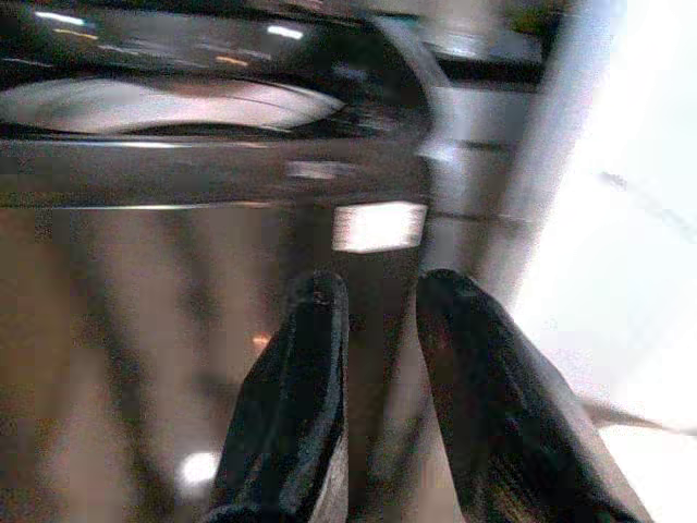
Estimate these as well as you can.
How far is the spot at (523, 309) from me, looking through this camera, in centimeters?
About 35.2 cm
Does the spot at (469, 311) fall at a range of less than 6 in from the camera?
Yes
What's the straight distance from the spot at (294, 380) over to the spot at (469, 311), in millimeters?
About 33 mm
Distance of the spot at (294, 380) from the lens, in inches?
About 2.5 in
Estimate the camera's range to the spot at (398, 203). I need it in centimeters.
About 39.2 cm
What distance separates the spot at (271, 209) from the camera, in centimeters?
About 36.7 cm
